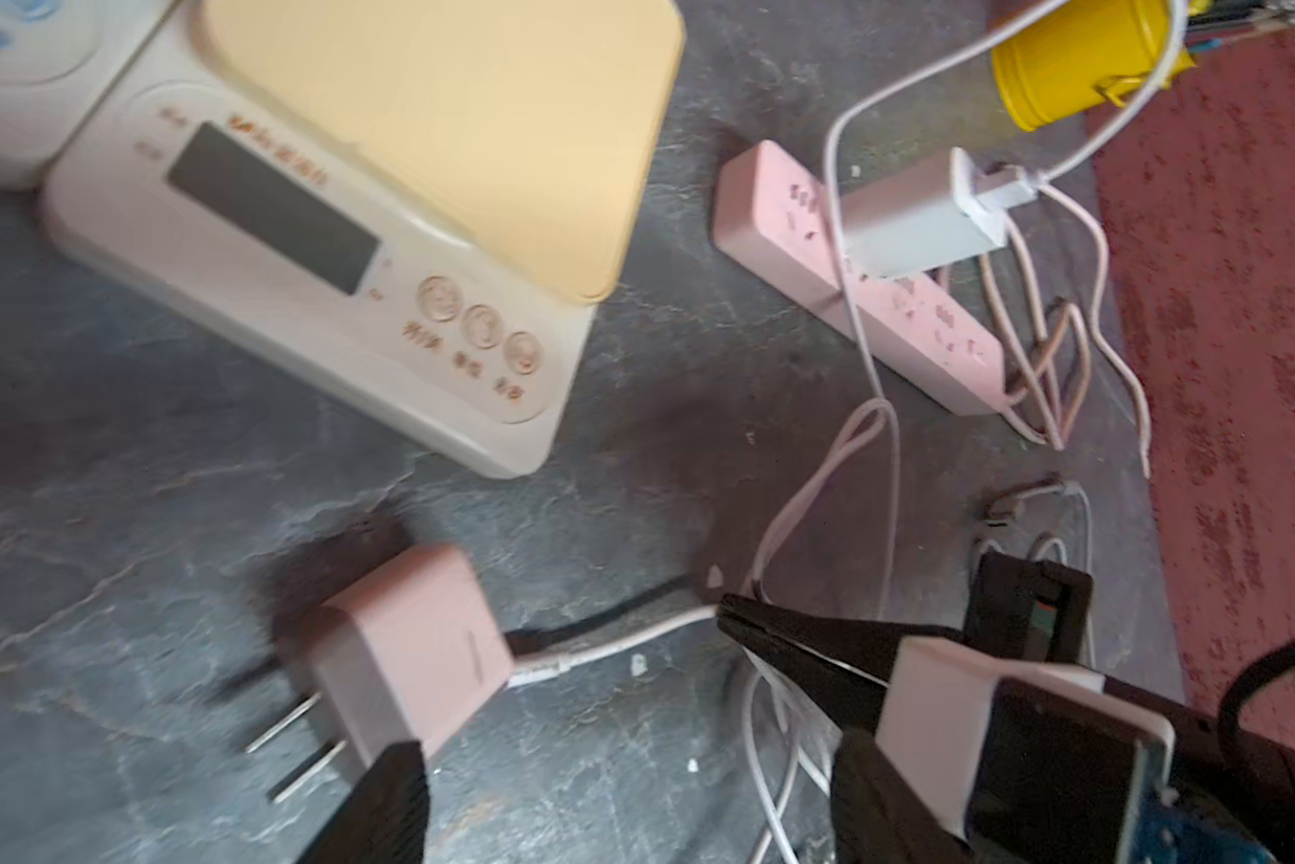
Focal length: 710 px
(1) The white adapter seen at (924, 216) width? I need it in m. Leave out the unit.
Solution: 0.045
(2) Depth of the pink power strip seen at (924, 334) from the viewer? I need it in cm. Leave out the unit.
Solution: 36.6
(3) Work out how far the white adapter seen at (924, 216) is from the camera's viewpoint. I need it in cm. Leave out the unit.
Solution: 29.1
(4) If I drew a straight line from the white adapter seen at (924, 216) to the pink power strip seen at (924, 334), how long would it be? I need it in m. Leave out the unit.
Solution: 0.091
